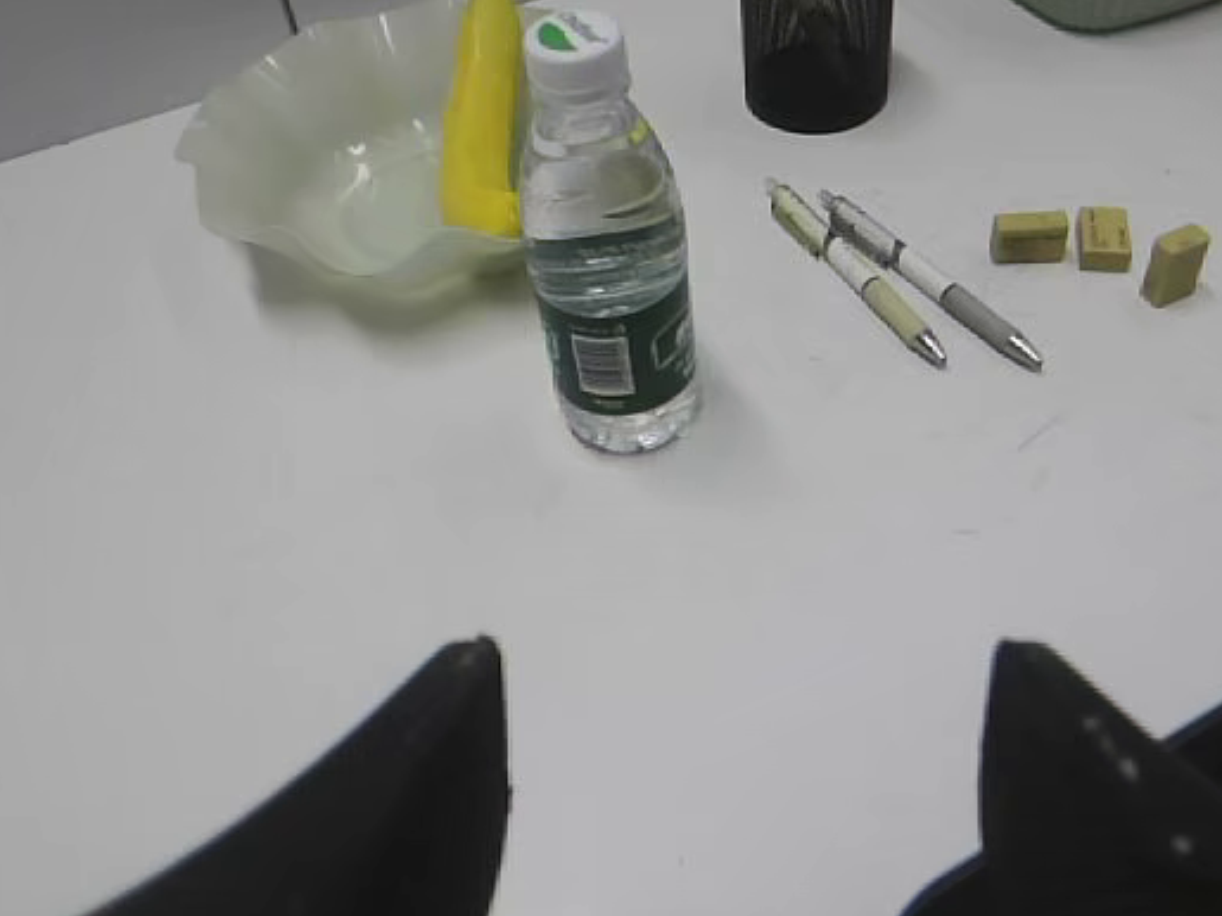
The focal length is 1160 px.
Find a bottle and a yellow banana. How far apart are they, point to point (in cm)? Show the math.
Bottle: at (601, 210), depth ≈ 38.7 cm
Yellow banana: at (480, 198), depth ≈ 52.2 cm
Gap in the image plane ≈ 7.3 cm
Depth gap = 52.2 − 38.7 = 13.5 cm
Distance = √(gap in the image plane² + depth gap²) = √(7.3² + 13.5²) = 15.3 cm
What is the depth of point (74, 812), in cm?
37.9
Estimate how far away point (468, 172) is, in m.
0.54
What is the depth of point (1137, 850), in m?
0.08
